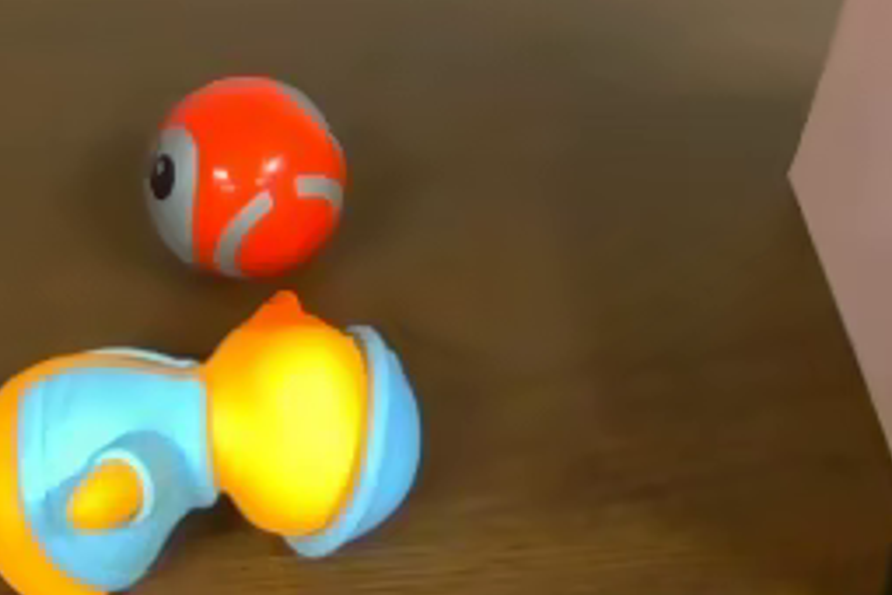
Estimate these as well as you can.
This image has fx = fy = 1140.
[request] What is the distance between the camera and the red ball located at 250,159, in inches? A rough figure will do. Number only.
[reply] 12
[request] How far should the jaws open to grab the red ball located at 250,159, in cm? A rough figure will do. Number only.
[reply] 5
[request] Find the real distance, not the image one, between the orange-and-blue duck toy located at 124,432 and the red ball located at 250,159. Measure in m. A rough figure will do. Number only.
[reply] 0.10
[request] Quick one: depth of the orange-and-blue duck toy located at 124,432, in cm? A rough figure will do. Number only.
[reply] 24
